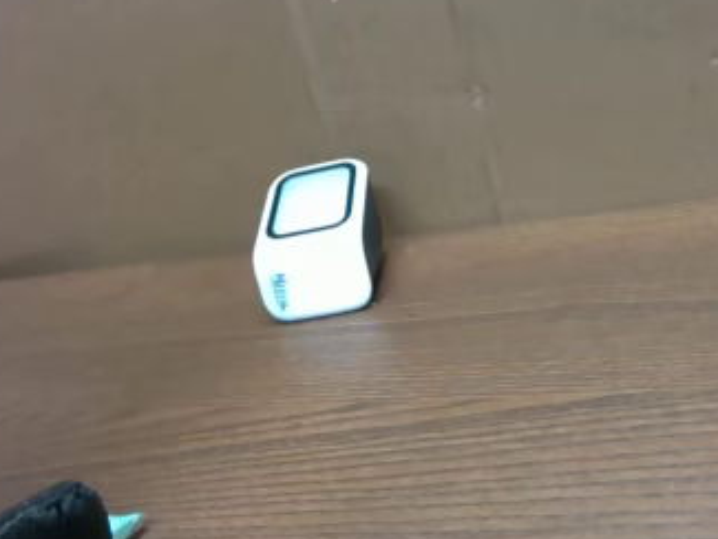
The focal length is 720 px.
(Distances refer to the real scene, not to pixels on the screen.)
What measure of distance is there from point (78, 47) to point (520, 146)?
1.451 feet

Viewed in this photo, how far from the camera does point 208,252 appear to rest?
79.8cm

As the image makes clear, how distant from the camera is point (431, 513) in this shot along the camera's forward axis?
354 mm

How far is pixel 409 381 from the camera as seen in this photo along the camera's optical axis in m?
0.46

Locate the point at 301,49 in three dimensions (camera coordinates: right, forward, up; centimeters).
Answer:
(-4.8, 64.1, 19.4)

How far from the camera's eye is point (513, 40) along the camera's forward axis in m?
0.57

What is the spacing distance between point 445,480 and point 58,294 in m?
0.57

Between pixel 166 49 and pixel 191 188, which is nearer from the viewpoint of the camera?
pixel 166 49

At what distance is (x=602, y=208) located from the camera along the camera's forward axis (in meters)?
0.61

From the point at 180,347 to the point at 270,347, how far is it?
9.0 centimetres

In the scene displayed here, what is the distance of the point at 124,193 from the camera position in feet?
2.63

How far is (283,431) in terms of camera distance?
45.4 cm

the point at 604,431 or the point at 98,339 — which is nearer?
the point at 604,431

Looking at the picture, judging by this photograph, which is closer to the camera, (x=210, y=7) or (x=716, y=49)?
(x=716, y=49)

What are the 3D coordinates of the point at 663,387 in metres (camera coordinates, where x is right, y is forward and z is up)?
(0.170, 0.381, -0.066)

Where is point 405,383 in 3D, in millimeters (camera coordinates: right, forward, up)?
(31, 464, -73)

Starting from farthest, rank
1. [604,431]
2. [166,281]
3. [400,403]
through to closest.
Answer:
[166,281], [400,403], [604,431]

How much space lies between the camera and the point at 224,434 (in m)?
0.47

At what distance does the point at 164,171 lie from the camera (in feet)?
2.52

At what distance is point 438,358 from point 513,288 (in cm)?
9.7

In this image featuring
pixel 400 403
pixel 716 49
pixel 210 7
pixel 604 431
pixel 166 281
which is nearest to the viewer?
pixel 604 431

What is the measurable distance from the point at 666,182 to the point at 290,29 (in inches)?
13.80

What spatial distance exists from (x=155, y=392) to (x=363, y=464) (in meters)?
0.21
